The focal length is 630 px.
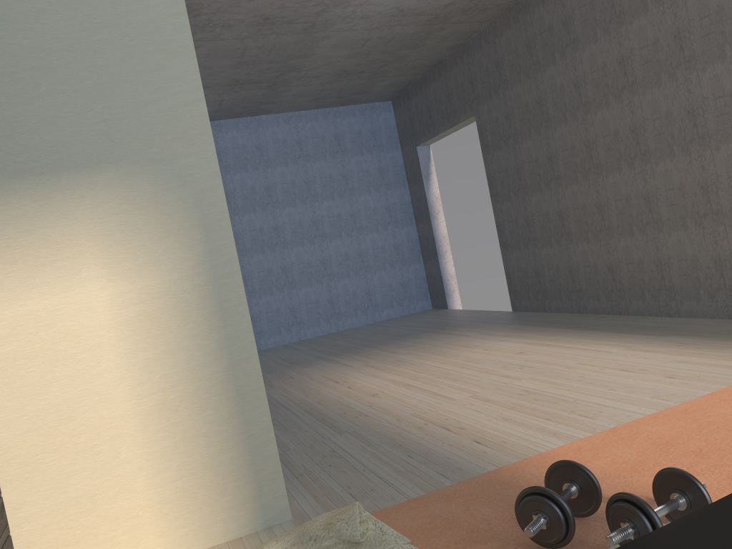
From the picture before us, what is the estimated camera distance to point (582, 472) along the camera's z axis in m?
1.85

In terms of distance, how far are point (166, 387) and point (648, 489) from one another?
1.61m

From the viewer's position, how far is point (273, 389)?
16.1 ft

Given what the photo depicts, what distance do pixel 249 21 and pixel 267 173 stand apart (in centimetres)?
301

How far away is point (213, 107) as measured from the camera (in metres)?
6.89

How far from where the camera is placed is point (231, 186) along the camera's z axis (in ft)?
24.7

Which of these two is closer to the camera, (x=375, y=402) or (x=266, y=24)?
(x=375, y=402)

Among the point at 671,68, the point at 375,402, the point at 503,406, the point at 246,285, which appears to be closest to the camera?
the point at 503,406

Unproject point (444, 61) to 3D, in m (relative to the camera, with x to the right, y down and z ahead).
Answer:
(0.85, -2.30, 6.85)

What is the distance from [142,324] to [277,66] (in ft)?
14.2

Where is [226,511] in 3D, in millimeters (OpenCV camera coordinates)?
(-492, 839, 2243)

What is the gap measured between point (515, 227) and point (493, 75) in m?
1.48

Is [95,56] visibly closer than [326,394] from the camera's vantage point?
Yes

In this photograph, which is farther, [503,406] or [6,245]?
[503,406]

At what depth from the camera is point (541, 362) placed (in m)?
4.01

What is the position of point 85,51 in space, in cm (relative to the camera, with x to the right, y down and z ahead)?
(-94, -75, 214)

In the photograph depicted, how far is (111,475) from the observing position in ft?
6.95

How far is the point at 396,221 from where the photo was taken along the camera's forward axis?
8.22 m

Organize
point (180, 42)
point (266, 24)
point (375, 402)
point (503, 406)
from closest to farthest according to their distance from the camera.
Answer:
1. point (180, 42)
2. point (503, 406)
3. point (375, 402)
4. point (266, 24)

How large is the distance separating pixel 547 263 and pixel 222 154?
13.0 ft

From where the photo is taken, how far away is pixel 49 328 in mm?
2070

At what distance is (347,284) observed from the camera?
7965 mm

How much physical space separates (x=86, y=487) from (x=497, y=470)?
4.75ft
